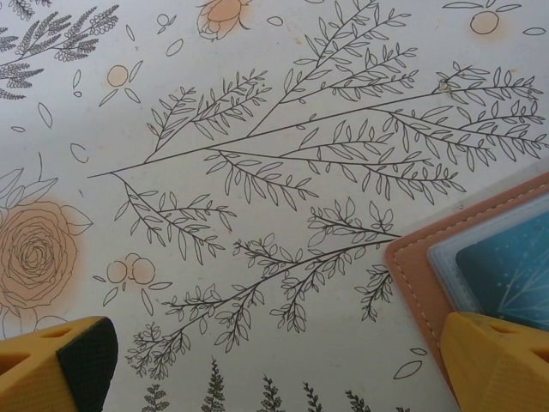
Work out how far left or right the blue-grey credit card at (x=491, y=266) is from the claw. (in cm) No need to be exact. right: 6 cm
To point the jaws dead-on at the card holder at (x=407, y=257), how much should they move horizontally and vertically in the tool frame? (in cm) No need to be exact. right: 4 cm and up: 1 cm
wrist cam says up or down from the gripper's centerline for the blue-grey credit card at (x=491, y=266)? up
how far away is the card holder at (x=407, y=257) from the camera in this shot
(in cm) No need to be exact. 10 cm
